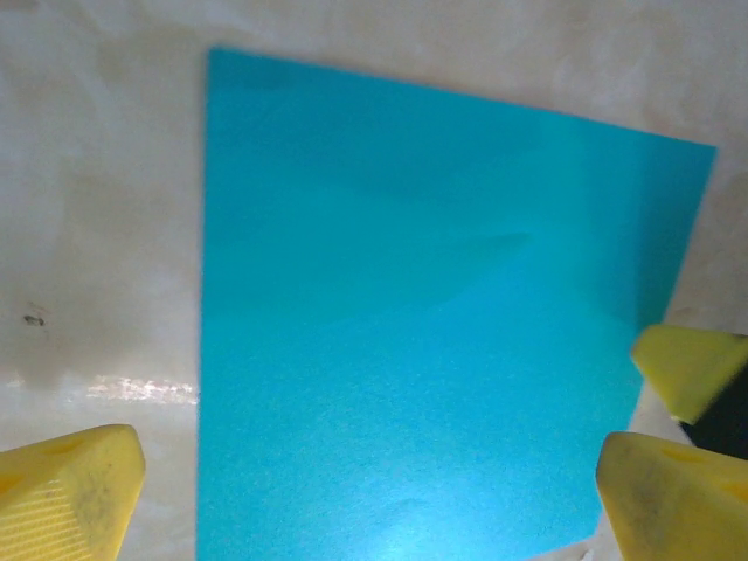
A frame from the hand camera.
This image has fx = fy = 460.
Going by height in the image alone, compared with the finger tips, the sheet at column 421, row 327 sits higher.
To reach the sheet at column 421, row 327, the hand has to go right.
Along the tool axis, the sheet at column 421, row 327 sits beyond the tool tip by 6.1 centimeters.
